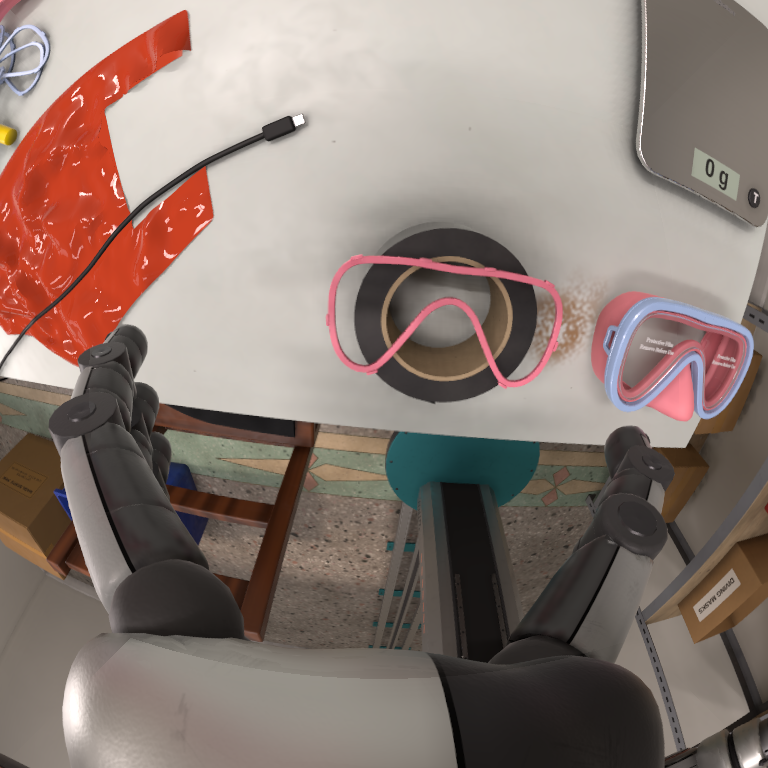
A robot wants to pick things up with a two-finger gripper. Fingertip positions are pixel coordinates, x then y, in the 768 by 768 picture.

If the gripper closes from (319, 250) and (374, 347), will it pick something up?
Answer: No

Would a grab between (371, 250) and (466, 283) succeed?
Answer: No

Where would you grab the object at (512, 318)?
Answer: [[398, 220], [439, 309]]

